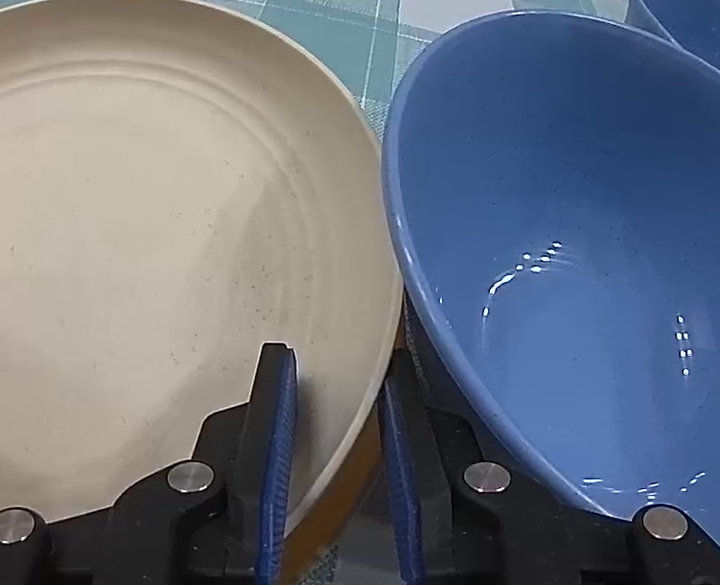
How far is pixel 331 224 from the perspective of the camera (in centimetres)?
15.3

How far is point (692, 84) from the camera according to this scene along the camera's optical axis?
174 mm

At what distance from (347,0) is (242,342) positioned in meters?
0.24

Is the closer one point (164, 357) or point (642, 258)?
point (164, 357)

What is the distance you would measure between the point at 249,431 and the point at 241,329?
60 mm

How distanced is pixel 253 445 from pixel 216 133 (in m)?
0.12

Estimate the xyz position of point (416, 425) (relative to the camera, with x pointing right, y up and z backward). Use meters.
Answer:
(0.010, -0.022, -0.097)

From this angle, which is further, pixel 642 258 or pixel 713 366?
pixel 642 258

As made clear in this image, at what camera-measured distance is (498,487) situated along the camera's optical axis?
0.08m

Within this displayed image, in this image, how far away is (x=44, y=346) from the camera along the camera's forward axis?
14.8 cm

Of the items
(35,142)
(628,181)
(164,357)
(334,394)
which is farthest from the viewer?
(628,181)

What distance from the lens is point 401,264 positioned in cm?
10.6

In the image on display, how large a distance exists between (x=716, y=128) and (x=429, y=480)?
171 millimetres

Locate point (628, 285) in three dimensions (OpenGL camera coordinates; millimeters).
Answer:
(99, 1, -202)

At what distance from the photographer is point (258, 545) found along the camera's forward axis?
72 millimetres

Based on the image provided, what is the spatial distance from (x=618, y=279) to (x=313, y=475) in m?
0.14

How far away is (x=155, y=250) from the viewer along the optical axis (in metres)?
0.16

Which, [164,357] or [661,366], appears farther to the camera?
[661,366]

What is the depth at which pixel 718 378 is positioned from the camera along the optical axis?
0.17 meters

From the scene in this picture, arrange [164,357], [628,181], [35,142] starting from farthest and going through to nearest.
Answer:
[628,181], [35,142], [164,357]

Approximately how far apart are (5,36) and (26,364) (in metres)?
0.12

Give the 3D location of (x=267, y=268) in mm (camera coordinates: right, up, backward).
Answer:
(-25, 6, -157)

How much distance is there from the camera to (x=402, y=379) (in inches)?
4.30
